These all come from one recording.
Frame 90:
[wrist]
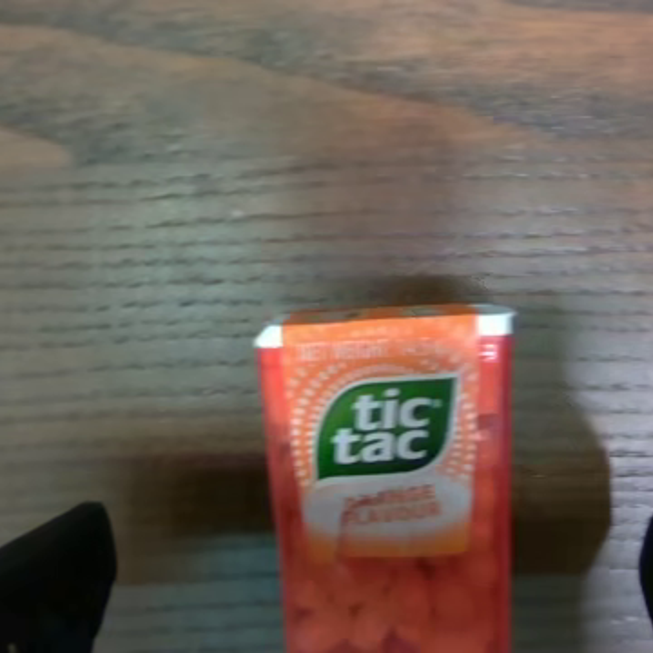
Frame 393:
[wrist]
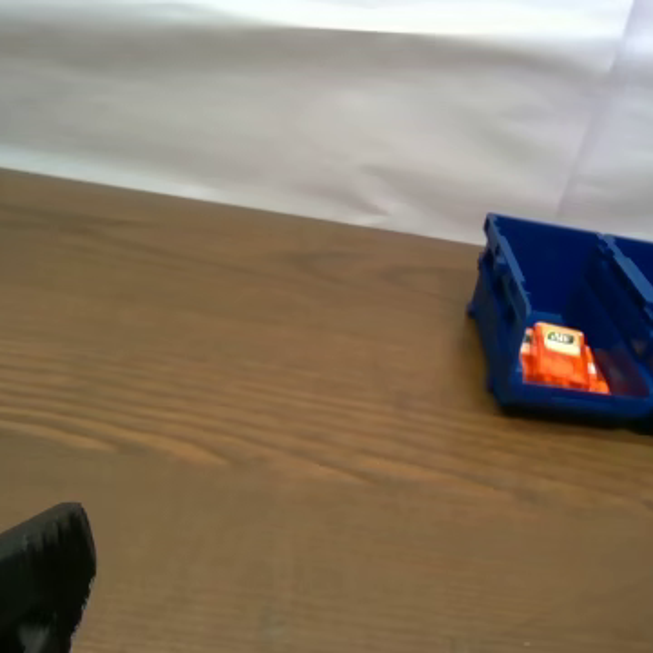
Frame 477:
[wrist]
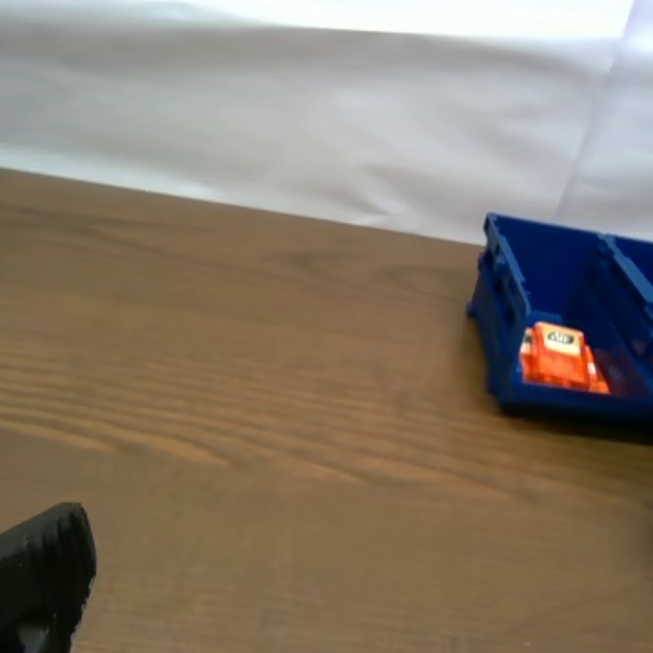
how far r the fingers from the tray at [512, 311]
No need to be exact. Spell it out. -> Thirty centimetres
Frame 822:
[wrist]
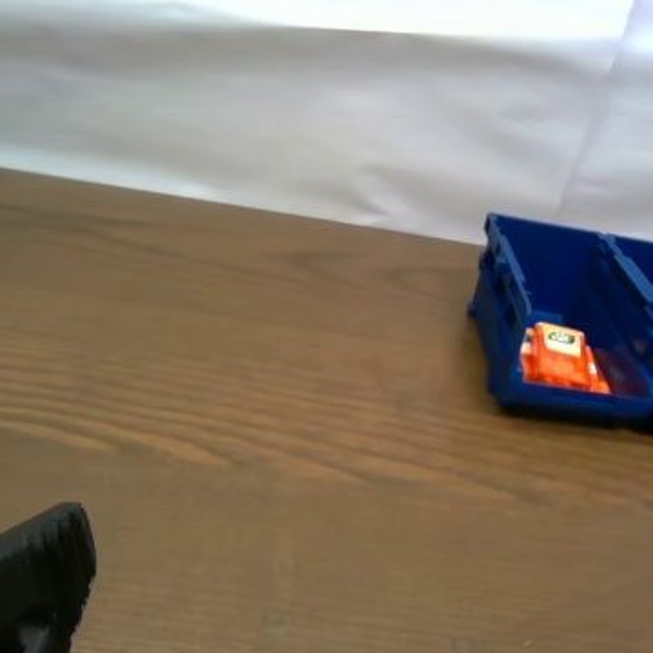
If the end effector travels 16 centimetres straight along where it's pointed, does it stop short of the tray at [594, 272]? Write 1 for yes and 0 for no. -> 1
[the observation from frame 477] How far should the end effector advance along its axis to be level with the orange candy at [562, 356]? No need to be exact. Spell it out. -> Twenty-nine centimetres
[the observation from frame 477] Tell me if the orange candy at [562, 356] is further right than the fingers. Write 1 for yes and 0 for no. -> 1
